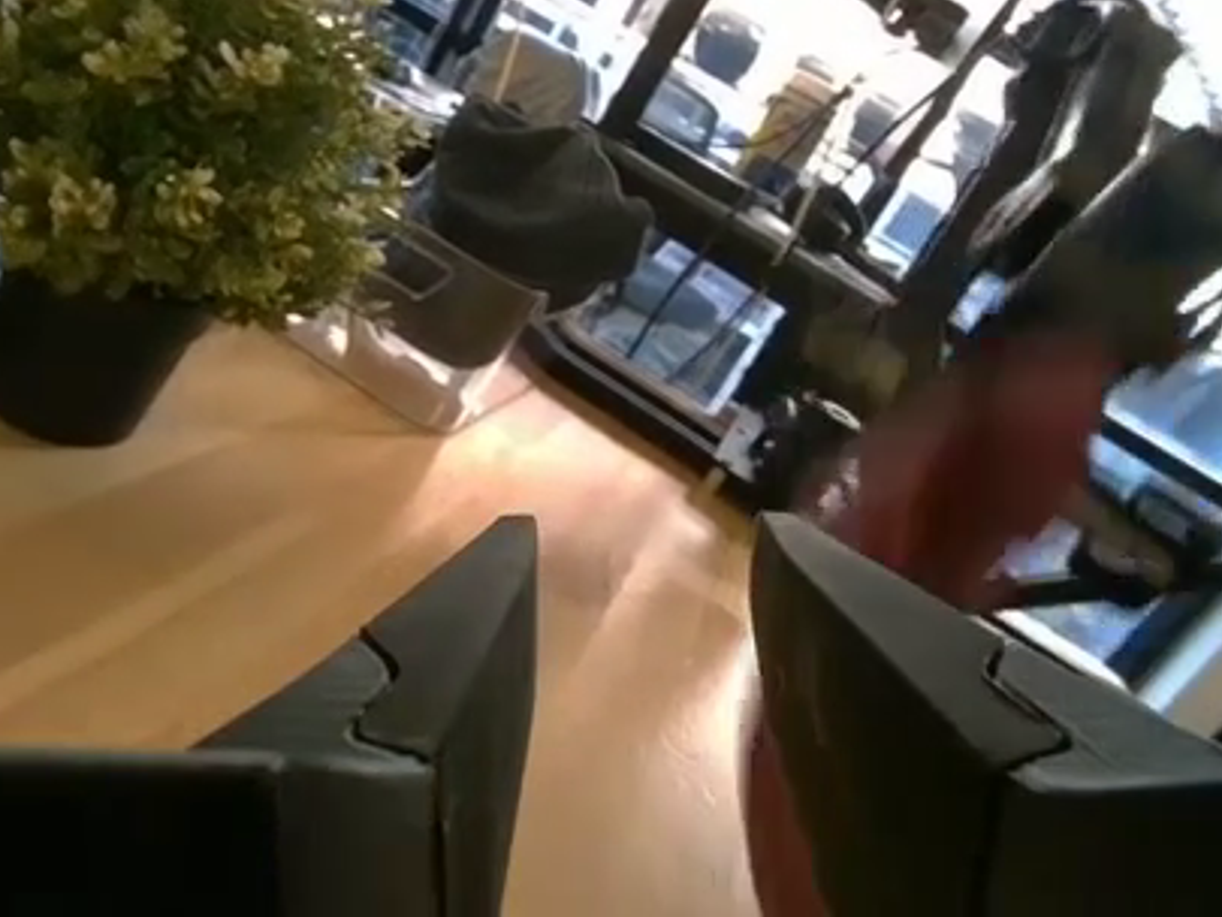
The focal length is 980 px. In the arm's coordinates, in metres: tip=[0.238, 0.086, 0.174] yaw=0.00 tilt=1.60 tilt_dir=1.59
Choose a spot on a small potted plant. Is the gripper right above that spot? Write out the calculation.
Small potted plant: at (137, 85)
Spot straight below the gripper: below the picture
Error right in the picture ≈ -0.137 m
Error up in the picture ≈ 0.211 m
Picture right, in the arm's axes = (cos(yaw), sin(yaw)) = (cos(0.00), sin(0.00)) = (1.000, 0.000)
Picture up, in the arm's axes = (-sin(yaw), cos(yaw)) = (0.000, 1.000)
Move = error right × picture right + error up × picture up = -0.137 × (1.000, 0.000) + 0.211 × (0.000, 1.000) = (-0.137, 0.211) m
Target = tip + move = (0.238, 0.086) + (-0.137, 0.211) = (0.101, 0.297) m
Length of the move = √((-0.137)² + 0.211²) = 0.252 m
Lined up (within 0.02 m)? 0.252 ≥ 0.02, so no
